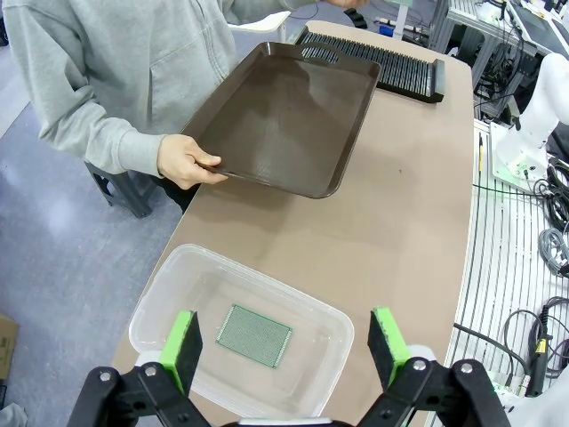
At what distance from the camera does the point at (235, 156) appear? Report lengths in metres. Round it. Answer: 0.55 m
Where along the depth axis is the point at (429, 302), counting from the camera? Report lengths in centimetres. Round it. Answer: 56 cm
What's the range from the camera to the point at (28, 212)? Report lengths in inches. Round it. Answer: 65 in
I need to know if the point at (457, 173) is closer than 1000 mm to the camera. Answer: yep
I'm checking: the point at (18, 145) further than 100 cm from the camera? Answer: yep
